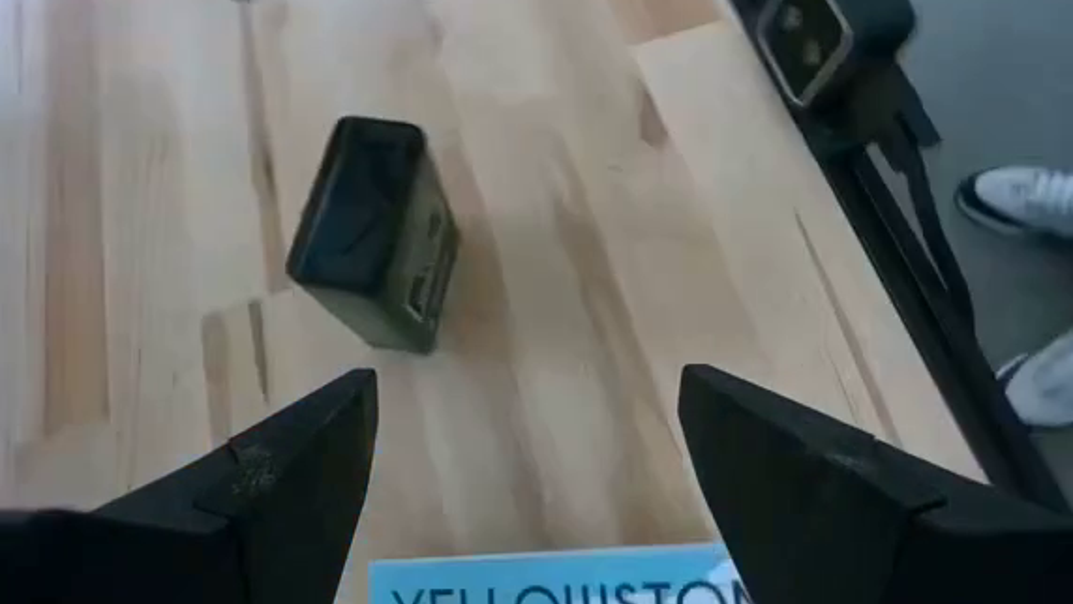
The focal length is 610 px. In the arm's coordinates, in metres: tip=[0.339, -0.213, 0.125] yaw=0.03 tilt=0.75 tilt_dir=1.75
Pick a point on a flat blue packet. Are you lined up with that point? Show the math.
Flat blue packet: pixel (558, 589)
Where the gripper would land, going straight down: (553, 468)
Error right in the picture ~ 0.000 m
Error up in the picture ~ -0.041 m
Picture right, in the arm's axes = (cos(yaw), sin(yaw)) = (cos(0.03), sin(0.03)) = (1.000, 0.030)
Picture up, in the arm's axes = (-sin(yaw), cos(yaw)) = (-0.030, 1.000)
Move = error right * picture right + error up * picture up = 0.000 * (1.000, 0.030) + (-0.041) * (-0.030, 1.000) = (0.001, -0.041) m
Target = tip + move = (0.339, -0.213) + (0.001, -0.041) = (0.340, -0.254) m
Length of the move = sqrt(0.001**2 + (-0.041)**2) = 0.041 m
Lined up (within 0.02 m)? 0.041 >= 0.02, so no
